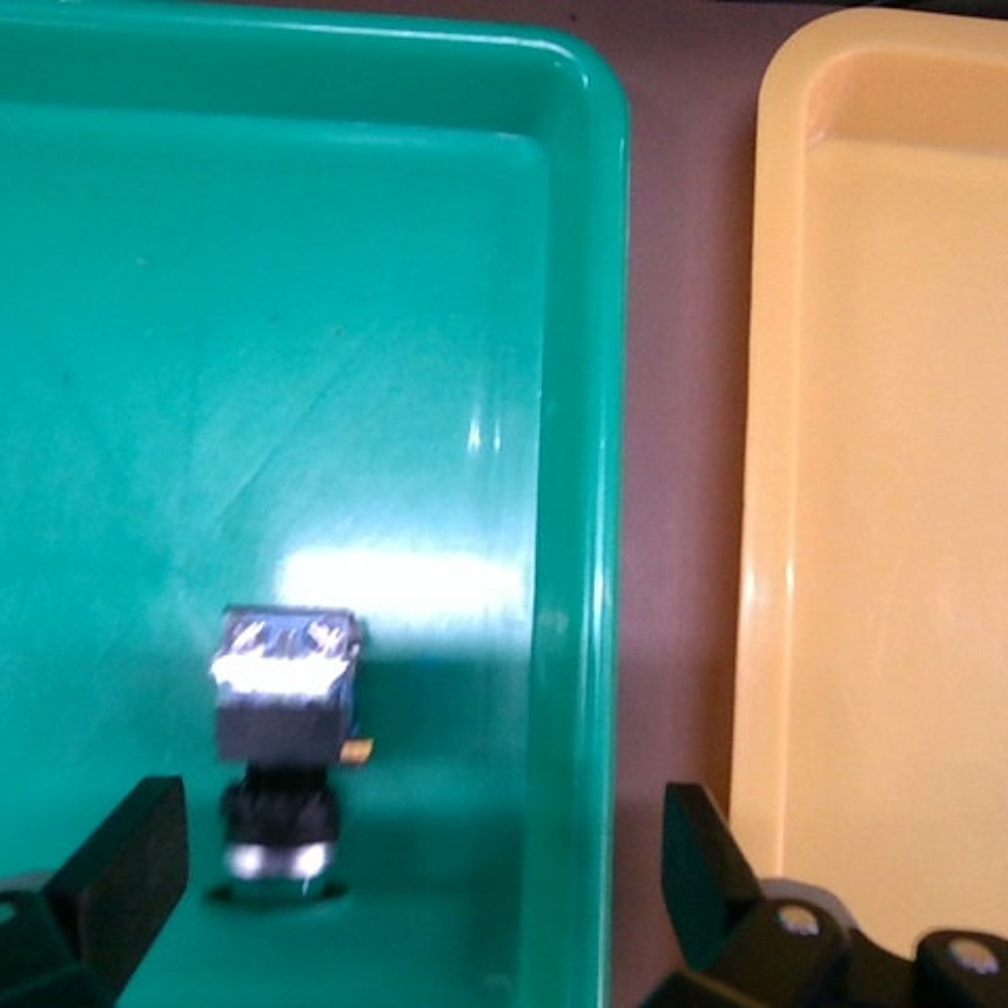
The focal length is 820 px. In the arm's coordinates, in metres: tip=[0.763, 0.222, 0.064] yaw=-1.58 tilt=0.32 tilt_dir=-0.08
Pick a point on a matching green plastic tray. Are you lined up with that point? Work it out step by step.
Matching green plastic tray: pixel (64, 316)
Spot straight below the gripper: (441, 765)
Error right in the image ≈ -0.115 m
Error up in the image ≈ 0.134 m
Image right, in the arm's axes = (cos(yaw), sin(yaw)) = (cos(-1.58), sin(-1.58)) = (-0.009, -1.000)
Image up, in the arm's axes = (-sin(yaw), cos(yaw)) = (1.000, -0.009)
Move = error right × image right + error up × image up = -0.115 × (-0.009, -1.000) + 0.134 × (1.000, -0.009) = (0.135, 0.114) m
Goal = tip + move = (0.763, 0.222) + (0.135, 0.114) = (0.898, 0.336) m
Length of the move = √(0.135² + 0.114²) = 0.177 m
Lined up (within 0.02 m)? 0.177 ≥ 0.02, so no
